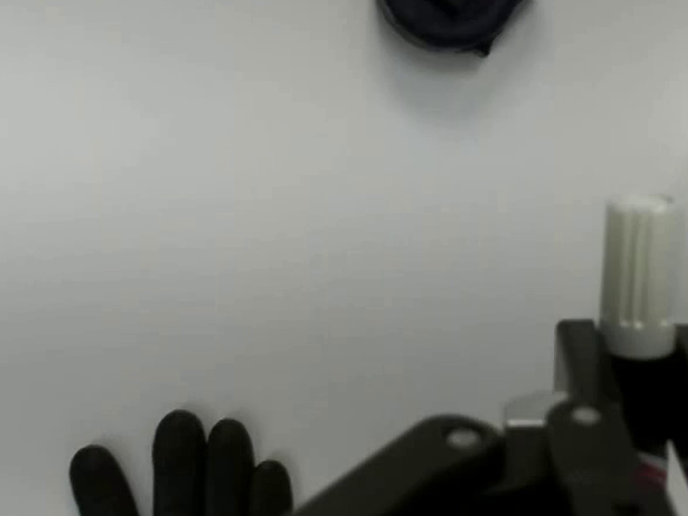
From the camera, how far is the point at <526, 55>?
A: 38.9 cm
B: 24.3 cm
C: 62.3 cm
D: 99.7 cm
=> A
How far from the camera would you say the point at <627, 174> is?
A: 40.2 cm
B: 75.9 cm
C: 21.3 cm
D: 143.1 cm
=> A
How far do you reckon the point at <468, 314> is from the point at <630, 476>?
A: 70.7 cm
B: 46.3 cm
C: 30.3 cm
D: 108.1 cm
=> C
